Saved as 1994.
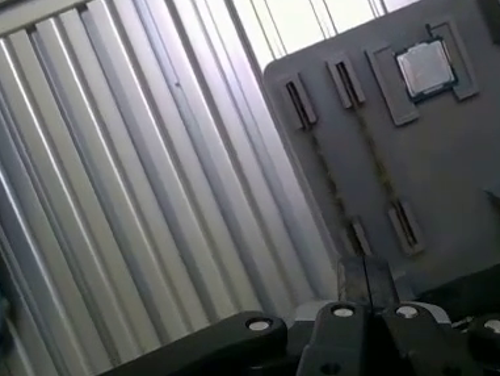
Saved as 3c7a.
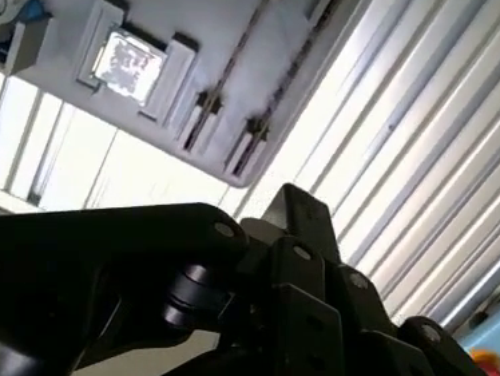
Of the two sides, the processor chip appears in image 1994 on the right.
